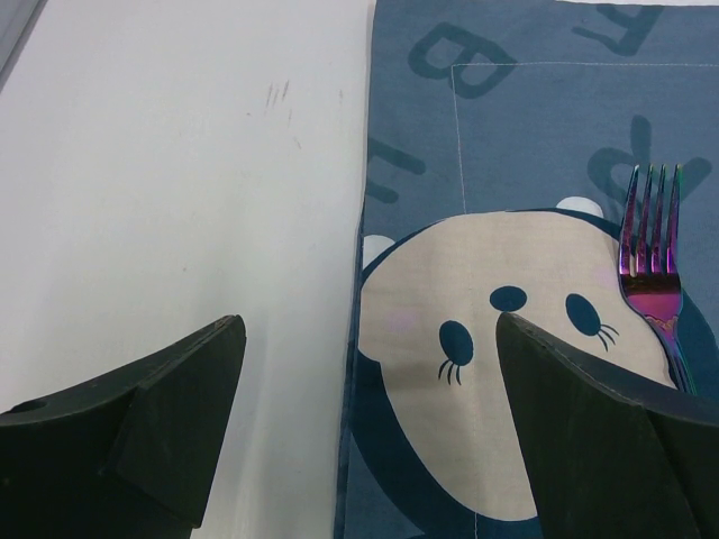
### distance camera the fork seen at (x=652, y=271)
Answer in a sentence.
It's 19.4 centimeters away.

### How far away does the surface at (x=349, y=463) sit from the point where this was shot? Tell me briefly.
About 16.6 centimeters from the camera.

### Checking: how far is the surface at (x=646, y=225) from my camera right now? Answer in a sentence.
It's about 20.4 centimeters away.

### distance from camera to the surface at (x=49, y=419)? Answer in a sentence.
It's roughly 6.4 centimeters from the lens.

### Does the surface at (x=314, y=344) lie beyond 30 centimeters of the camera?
No.

